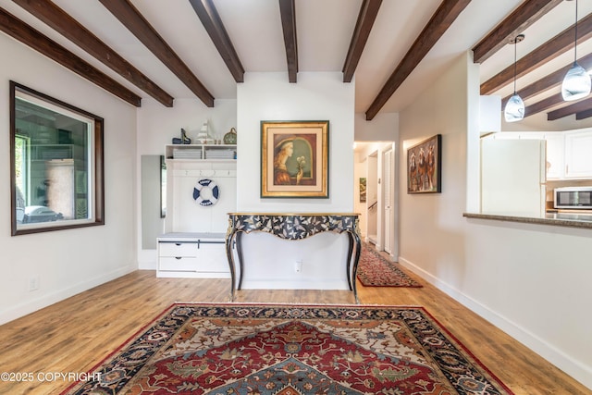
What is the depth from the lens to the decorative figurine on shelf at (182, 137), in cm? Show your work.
Opposite edges: (171, 139), (191, 139)
Actual size across the view ≈ 28.0 cm
Size in the image = 191 − 171 = 20 px
Focal length ≈ 270 px
Depth = focal length × actual size / size in the image = 270 × 28.0 / 20 = 378.0 cm
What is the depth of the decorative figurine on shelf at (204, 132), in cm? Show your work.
Opposite edges: (206, 121), (206, 144)
Actual size across the view ≈ 33.7 cm
Size in the image = 144 − 121 = 23 px
Depth = focal length × actual size / size in the image = 270 × 33.7 / 23 = 395.6 cm
